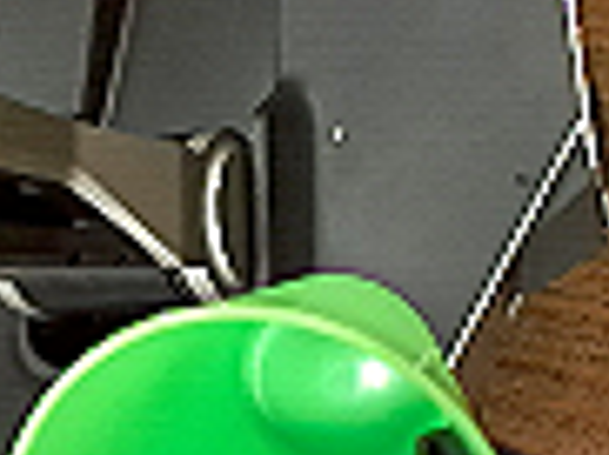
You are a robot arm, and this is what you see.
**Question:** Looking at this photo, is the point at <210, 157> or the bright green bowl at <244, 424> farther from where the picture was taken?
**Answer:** The point at <210, 157>

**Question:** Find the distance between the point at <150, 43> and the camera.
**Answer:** About 59.2 centimetres

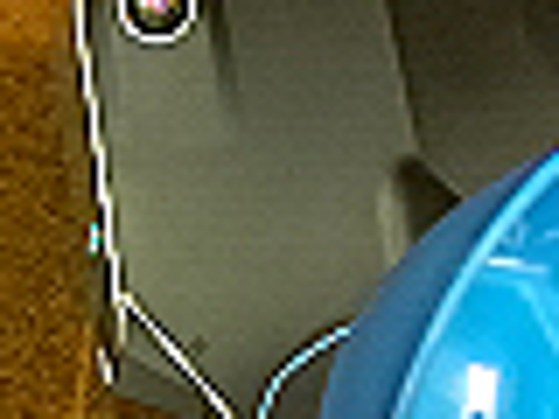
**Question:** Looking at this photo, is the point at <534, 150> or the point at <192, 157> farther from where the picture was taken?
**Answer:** The point at <534, 150>

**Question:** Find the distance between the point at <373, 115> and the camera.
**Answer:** About 45.7 centimetres

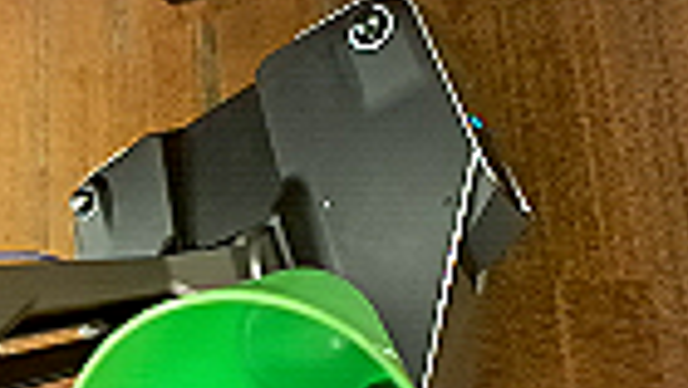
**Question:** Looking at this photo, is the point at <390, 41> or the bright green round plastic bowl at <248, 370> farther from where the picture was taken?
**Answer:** The point at <390, 41>

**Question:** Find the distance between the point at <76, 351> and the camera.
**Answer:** About 31.8 centimetres

